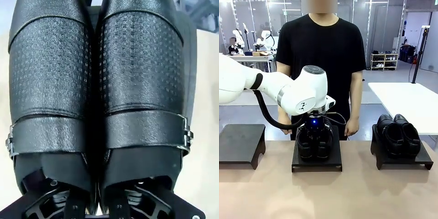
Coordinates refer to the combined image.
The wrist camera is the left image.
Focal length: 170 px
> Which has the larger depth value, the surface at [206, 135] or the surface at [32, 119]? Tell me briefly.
The surface at [206, 135].
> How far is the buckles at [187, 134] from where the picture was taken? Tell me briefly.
Close to 10.5cm.
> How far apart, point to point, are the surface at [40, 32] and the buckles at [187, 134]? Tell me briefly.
I get 11.9cm.
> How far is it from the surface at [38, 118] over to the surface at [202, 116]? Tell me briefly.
The distance is about 29.4cm.
